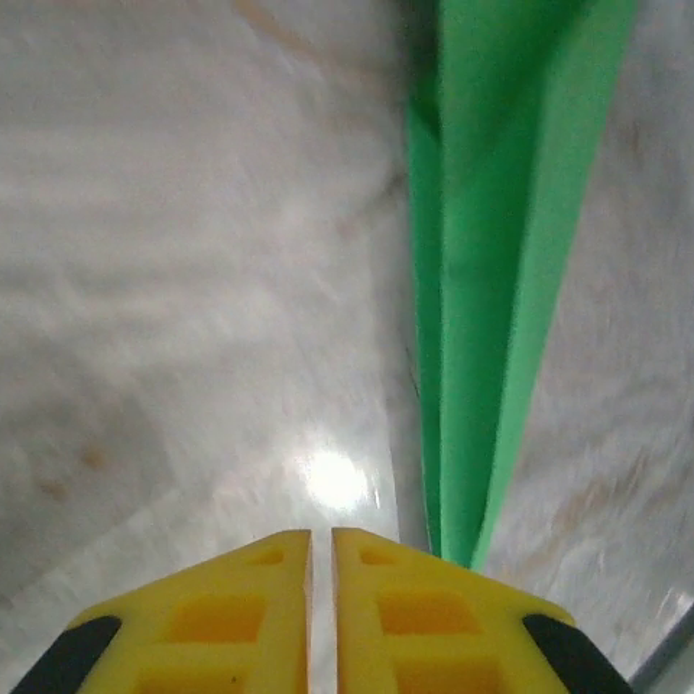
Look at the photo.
Q1. Shift needed to aim at the green sheet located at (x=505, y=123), excluding any forward motion?
1. 0.041 metres to the right; 0.063 metres up
2. 0.041 metres to the left; 0.063 metres down
3. 0.041 metres to the right; 0.063 metres down
4. 0.041 metres to the left; 0.063 metres up
A1. 1.

Q2. Depth estimate for the green sheet, please.
1. 0.067 metres
2. 0.036 metres
3. 0.124 metres
4. 0.232 metres
A2. 3.

